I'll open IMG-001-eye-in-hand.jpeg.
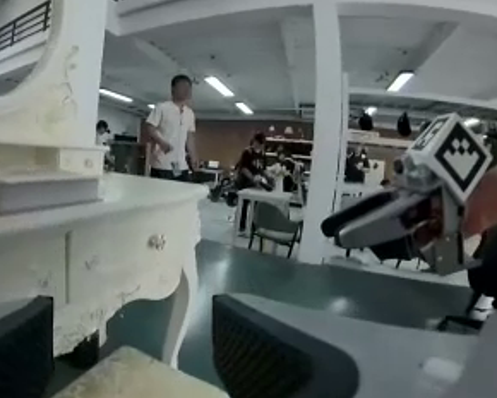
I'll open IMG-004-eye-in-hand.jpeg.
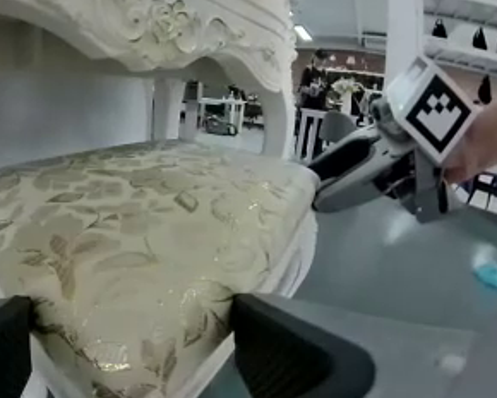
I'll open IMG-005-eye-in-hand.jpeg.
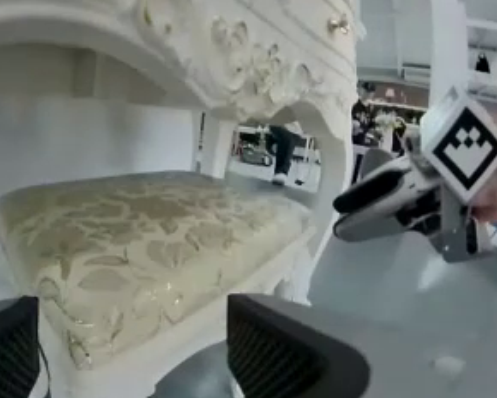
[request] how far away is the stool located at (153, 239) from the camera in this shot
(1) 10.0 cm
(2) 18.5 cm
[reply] 2
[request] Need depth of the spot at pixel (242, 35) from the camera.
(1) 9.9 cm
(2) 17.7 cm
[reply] 2
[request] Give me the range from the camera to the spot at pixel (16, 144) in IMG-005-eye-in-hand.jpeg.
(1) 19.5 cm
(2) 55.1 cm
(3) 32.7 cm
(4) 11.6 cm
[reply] 3
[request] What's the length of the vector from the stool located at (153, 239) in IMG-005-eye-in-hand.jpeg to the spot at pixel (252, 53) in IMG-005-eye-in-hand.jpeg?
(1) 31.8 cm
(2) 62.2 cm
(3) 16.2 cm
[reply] 3
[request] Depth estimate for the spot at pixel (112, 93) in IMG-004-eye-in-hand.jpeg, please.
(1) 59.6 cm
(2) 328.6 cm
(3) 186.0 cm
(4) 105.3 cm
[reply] 1
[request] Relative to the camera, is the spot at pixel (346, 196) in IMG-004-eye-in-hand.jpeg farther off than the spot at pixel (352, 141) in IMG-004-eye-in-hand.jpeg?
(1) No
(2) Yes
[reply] 1
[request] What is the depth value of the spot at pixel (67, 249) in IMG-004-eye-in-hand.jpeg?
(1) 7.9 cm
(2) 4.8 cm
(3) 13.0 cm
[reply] 1
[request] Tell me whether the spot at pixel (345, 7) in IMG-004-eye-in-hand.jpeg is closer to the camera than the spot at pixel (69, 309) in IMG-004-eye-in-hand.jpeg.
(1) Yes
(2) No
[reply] 2
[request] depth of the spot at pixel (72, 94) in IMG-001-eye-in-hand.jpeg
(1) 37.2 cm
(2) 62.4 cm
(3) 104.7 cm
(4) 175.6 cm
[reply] 2
